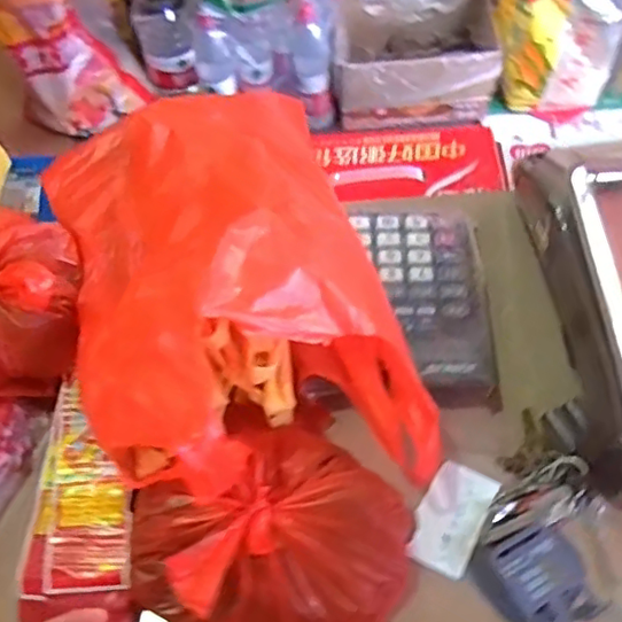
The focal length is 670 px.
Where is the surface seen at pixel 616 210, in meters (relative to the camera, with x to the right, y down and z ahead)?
(0.242, -0.075, 0.537)

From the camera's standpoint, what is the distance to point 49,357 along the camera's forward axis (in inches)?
21.81

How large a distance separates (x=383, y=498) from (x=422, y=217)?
29.7 centimetres

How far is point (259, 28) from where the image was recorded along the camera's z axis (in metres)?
1.67

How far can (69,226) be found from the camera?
603 millimetres

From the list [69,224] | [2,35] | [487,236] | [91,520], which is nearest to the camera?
[91,520]

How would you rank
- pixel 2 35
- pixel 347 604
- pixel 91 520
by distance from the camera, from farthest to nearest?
pixel 2 35 → pixel 91 520 → pixel 347 604

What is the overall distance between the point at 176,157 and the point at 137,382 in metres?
0.27

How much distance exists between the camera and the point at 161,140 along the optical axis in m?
0.63

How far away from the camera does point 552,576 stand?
0.48 m

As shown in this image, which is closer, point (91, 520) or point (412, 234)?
point (91, 520)

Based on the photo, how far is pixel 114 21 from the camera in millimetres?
1811

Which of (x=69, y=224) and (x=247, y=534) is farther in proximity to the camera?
(x=69, y=224)

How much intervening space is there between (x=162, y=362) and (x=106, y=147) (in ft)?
1.07

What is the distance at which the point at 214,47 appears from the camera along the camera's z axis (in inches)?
64.95

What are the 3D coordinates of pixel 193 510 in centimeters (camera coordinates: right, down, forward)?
(-8.5, 14.5, 46.4)

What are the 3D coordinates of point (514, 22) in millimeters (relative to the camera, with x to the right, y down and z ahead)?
(483, -660, 1683)

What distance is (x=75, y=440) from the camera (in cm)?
53.5

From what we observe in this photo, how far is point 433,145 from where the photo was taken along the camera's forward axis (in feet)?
2.47

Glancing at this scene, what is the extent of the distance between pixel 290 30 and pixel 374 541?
1381 millimetres

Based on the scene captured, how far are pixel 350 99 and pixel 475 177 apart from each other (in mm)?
1082

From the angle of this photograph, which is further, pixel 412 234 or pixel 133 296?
pixel 412 234

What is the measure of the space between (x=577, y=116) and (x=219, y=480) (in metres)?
1.74
